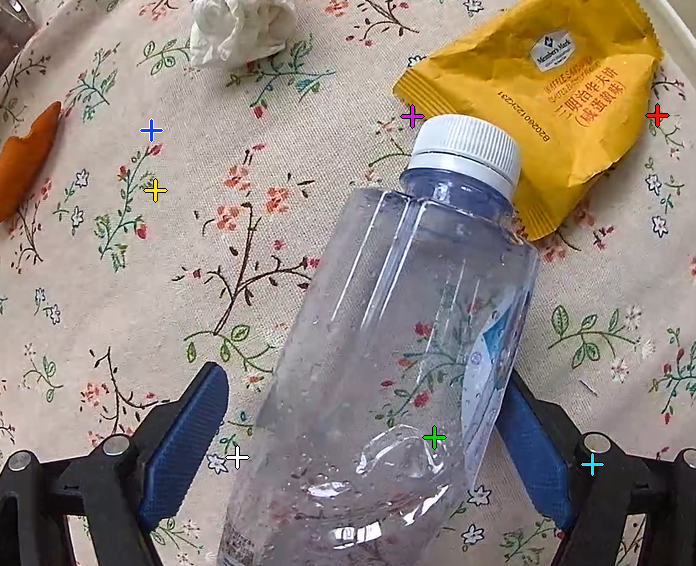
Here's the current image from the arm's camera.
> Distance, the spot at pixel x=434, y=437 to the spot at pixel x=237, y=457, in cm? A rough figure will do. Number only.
8
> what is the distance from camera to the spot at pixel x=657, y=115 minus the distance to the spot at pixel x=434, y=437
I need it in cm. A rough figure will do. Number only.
4
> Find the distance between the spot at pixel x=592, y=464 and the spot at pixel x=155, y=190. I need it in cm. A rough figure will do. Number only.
17
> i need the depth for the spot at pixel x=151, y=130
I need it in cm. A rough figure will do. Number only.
13
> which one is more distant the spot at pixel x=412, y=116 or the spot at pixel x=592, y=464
spot at pixel x=412, y=116
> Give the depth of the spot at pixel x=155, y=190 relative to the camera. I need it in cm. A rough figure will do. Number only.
13
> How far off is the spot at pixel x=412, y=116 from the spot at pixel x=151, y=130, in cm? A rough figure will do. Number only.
11
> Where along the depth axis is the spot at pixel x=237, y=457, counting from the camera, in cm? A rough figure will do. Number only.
13
